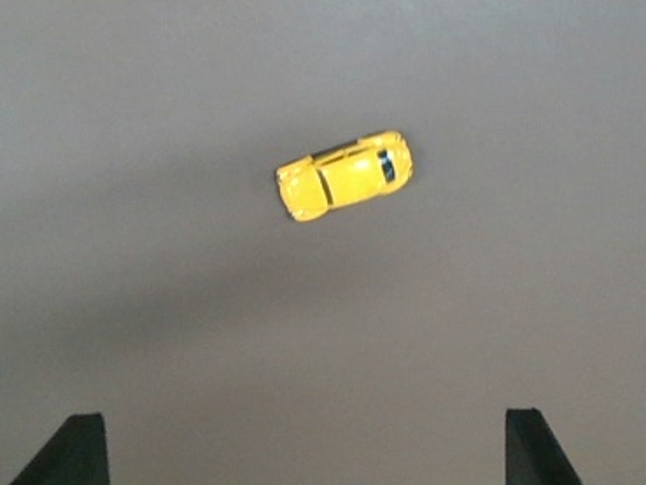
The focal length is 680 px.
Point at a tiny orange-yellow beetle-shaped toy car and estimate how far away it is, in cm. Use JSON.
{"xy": [344, 177], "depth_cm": 52.7}
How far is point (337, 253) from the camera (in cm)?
56.8
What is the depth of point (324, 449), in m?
0.60
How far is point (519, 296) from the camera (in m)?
0.57
